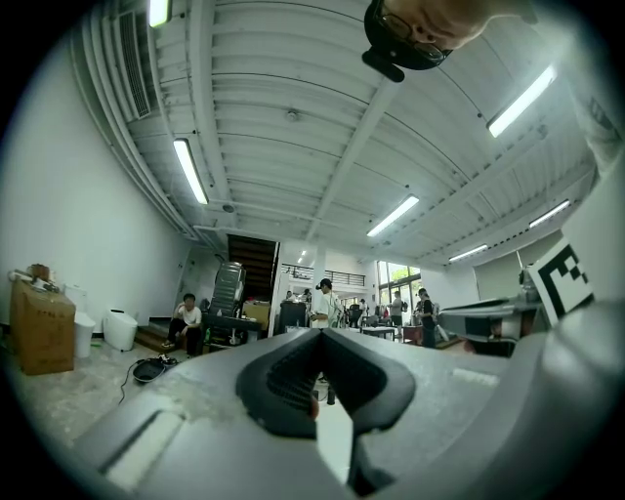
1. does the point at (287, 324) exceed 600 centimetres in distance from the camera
No
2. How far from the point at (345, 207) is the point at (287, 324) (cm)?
About 258.0 centimetres
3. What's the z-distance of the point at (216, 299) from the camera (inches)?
About 102.8 inches
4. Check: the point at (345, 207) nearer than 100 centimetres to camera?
No
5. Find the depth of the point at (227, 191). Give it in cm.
About 210.1 centimetres
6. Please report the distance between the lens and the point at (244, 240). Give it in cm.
About 353.7 centimetres
